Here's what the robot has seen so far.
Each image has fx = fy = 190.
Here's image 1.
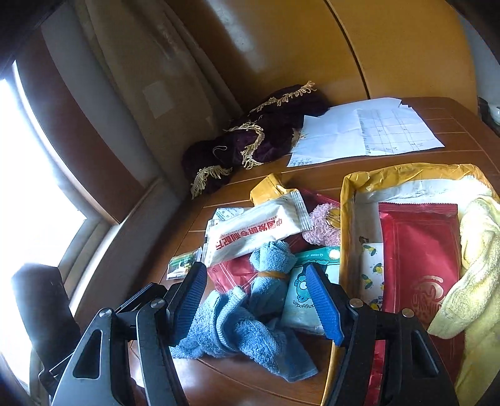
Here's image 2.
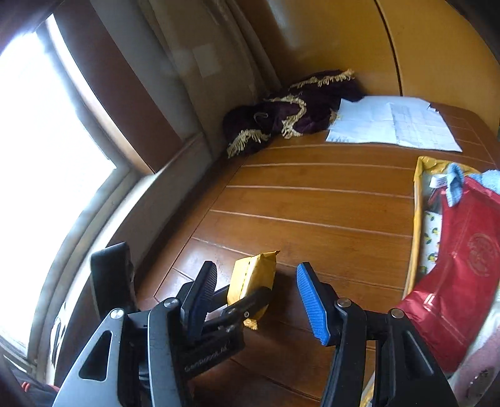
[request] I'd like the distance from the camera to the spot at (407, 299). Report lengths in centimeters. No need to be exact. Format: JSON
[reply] {"result_cm": 10}
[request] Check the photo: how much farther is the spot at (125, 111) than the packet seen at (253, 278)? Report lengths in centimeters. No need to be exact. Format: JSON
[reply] {"result_cm": 11}
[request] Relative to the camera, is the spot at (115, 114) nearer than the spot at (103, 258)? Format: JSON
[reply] {"result": false}
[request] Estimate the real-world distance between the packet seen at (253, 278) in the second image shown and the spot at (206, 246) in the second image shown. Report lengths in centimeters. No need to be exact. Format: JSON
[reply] {"result_cm": 14}
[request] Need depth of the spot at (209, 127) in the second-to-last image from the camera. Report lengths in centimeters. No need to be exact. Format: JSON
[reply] {"result_cm": 47}
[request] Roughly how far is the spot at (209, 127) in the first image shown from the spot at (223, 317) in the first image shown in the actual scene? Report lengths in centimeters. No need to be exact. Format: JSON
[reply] {"result_cm": 48}
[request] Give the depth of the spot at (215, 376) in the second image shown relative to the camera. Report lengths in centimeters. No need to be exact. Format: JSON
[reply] {"result_cm": 16}
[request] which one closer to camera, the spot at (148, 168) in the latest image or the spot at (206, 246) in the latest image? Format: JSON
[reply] {"result": "spot at (206, 246) in the latest image"}
